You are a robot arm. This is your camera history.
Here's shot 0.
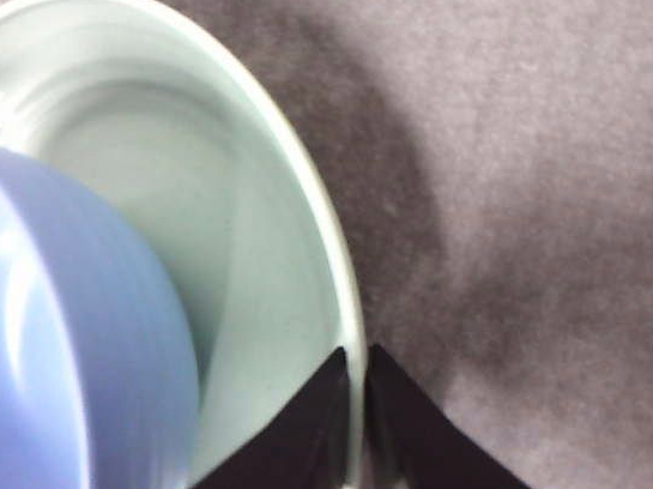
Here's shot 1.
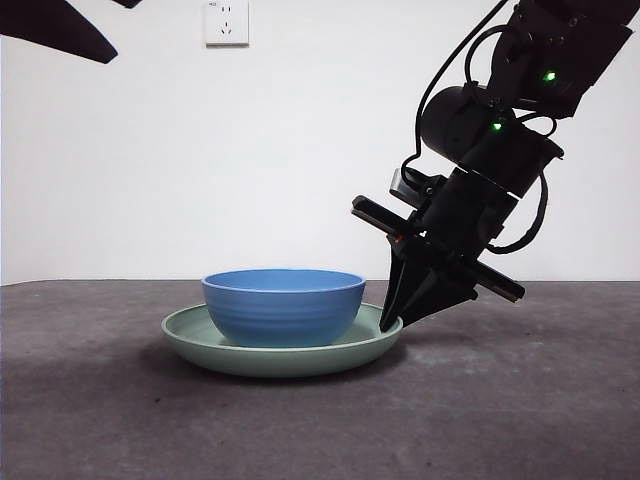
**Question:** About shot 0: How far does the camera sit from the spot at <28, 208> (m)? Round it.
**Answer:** Approximately 0.10 m.

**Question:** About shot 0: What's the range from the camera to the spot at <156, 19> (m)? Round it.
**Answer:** Approximately 0.14 m.

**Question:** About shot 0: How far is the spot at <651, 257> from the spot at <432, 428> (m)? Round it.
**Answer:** Approximately 0.06 m.

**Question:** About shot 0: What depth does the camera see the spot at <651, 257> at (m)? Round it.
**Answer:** Approximately 0.11 m.

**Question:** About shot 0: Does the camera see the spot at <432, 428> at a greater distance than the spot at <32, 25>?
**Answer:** Nope.

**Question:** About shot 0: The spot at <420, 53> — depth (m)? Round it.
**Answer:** Approximately 0.13 m.

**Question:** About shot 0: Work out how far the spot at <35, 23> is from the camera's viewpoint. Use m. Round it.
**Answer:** Approximately 0.16 m.

